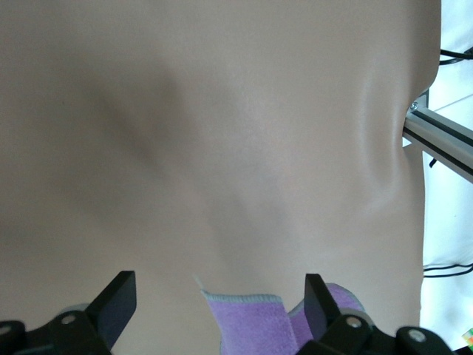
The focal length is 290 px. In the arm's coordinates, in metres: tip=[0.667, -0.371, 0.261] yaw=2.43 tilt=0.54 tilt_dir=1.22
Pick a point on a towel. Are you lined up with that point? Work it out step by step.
Towel: pixel (252, 325)
Spot straight below the gripper: (188, 121)
Gap right in the image ≈ 0.019 m
Gap up in the image ≈ -0.043 m
Image right, in the arm's axes = (cos(yaw), sin(yaw)) = (cos(2.43), sin(2.43)) = (-0.757, 0.653)
Image up, in the arm's axes = (-sin(yaw), cos(yaw)) = (-0.653, -0.757)
Move = gap right * image right + gap up * image up = 0.019 * (-0.757, 0.653) + (-0.043) * (-0.653, -0.757) = (0.014, 0.045) m
Target = tip + move = (0.667, -0.371) + (0.014, 0.045) = (0.681, -0.326) m
Length of the move = sqrt(0.014^2 + 0.045^2) = 0.047 m
Lined up (within 0.02 m)? 0.047 >= 0.02, so no
